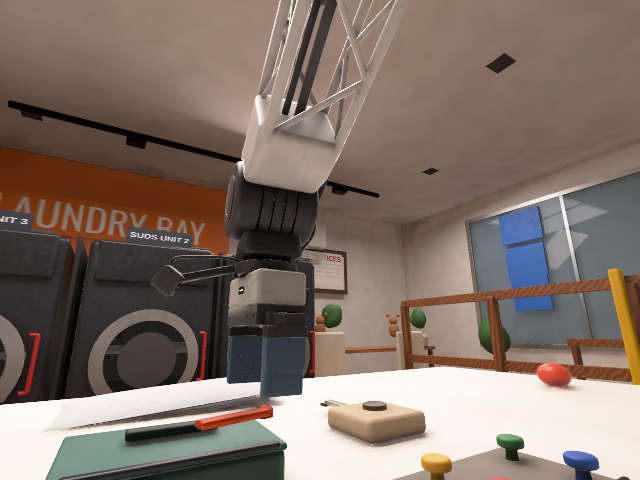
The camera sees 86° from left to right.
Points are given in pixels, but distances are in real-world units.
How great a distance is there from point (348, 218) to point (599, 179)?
139.99 inches

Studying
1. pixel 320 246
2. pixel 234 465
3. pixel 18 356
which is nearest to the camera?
pixel 234 465

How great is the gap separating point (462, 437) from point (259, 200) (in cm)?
52.3

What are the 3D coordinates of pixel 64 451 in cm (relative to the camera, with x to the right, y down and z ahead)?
(-26.1, 21.6, 35.0)

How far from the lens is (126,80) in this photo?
9.397 ft

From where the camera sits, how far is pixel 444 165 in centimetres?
438.6

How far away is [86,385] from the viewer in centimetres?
220.3

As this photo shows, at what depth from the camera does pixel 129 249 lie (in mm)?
2473

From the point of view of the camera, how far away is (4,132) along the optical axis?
3584mm

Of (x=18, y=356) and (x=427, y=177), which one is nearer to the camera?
(x=18, y=356)

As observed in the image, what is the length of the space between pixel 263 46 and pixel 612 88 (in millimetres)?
3034

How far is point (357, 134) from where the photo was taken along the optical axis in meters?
3.68

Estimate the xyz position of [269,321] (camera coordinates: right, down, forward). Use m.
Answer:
(-0.046, 0.074, 0.310)

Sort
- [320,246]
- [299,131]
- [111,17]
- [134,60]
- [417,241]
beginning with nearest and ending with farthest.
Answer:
[299,131]
[111,17]
[134,60]
[320,246]
[417,241]

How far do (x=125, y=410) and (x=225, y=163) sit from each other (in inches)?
152.80

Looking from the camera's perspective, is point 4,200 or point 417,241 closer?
point 4,200

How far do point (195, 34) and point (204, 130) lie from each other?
123.7cm

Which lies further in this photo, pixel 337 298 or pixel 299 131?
pixel 337 298

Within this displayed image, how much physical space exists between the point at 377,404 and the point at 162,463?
394 mm

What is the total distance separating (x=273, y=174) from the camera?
0.34 meters

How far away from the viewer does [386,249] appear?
21.468 feet

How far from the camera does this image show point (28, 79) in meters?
2.84

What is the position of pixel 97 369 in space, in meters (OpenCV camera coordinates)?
(-1.433, 0.834, 2.203)
